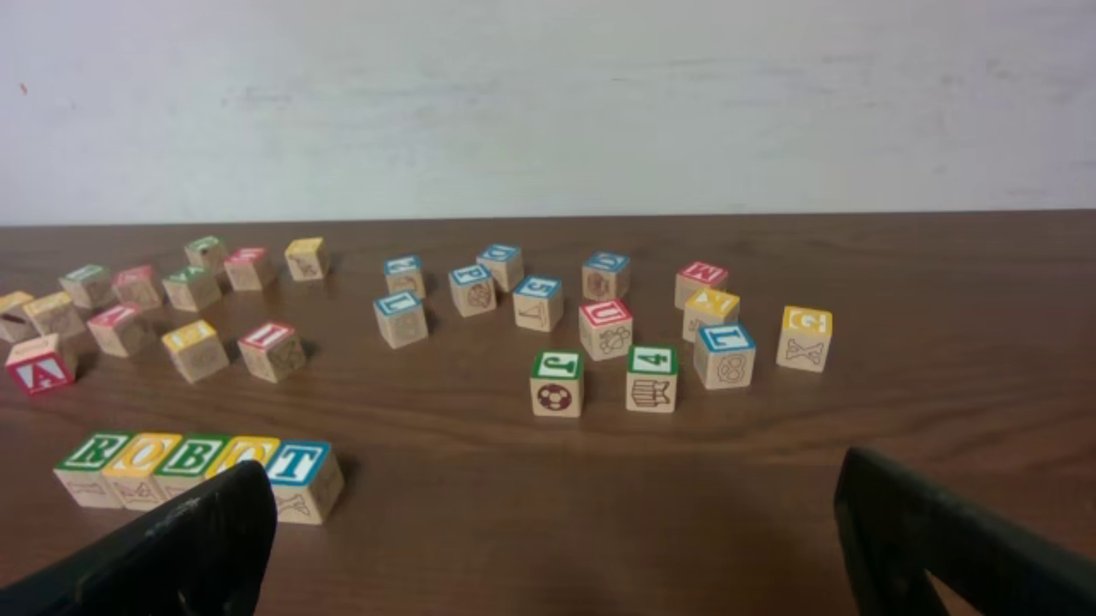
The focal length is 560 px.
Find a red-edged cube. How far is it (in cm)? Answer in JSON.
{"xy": [43, 358], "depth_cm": 40.0}
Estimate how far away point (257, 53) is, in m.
0.576
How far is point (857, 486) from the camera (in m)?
0.088
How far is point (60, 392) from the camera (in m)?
0.410
